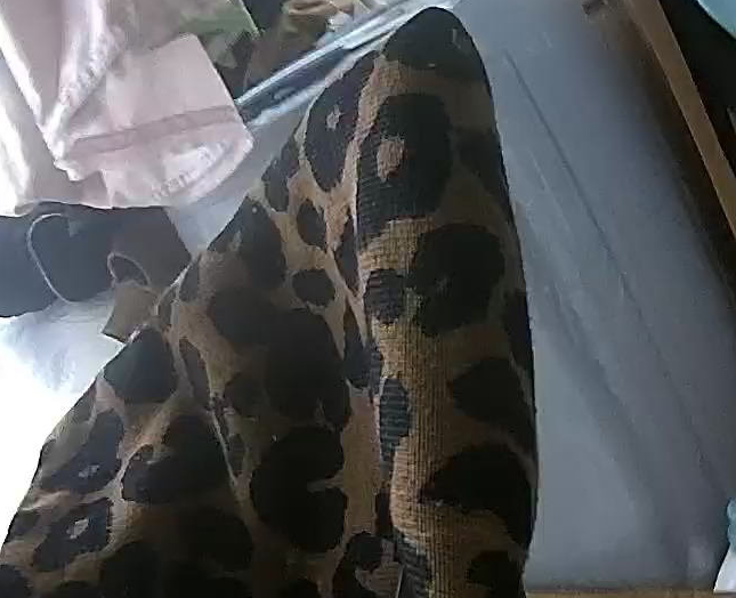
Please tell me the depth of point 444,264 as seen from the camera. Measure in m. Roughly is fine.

0.09 m.

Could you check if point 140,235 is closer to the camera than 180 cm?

Yep.

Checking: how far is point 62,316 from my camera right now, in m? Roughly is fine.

1.07 m.

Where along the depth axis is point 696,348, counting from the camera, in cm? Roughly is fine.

84 cm.

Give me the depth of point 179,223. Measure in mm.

915 mm.

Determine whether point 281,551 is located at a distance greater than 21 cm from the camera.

Nope.

